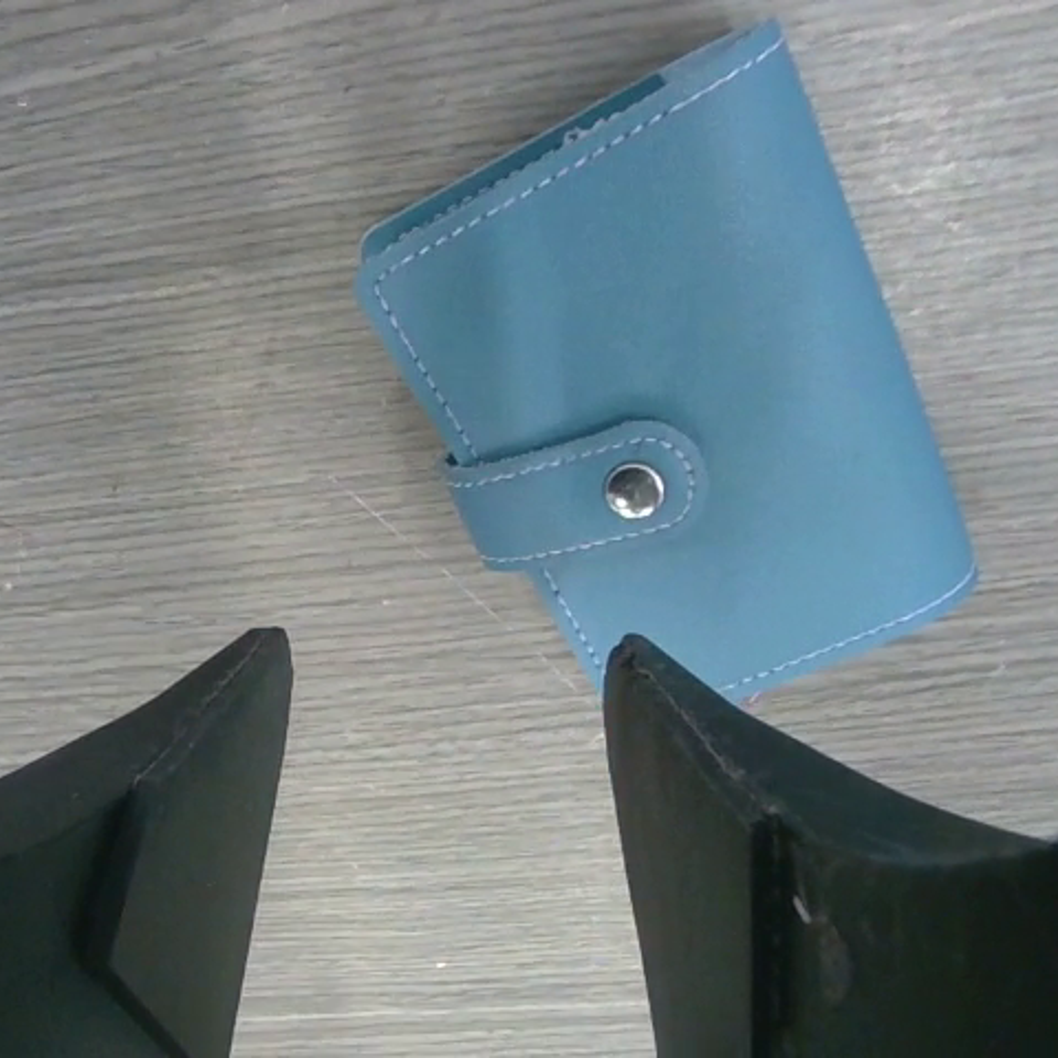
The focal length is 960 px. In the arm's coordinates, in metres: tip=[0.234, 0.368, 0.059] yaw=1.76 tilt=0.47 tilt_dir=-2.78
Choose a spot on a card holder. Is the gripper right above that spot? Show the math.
Card holder: at (624, 303)
Going straight down, the gripper lands at: (464, 537)
Error right in the image ~ 0.027 m
Error up in the image ~ 0.051 m
Image right, in the arm's axes = (cos(yaw), sin(yaw)) = (cos(1.76), sin(1.76)) = (-0.188, 0.982)
Image up, in the arm's axes = (-sin(yaw), cos(yaw)) = (-0.982, -0.188)
Move = error right * image right + error up * image up = 0.027 * (-0.188, 0.982) + 0.051 * (-0.982, -0.188) = (-0.055, 0.017) m
New position = tip + move = (0.234, 0.368) + (-0.055, 0.017) = (0.179, 0.385) m
Distance to move = sqrt((-0.055)**2 + 0.017**2) = 0.058 m
Lined up (within 0.02 m)? 0.058 >= 0.02, so no
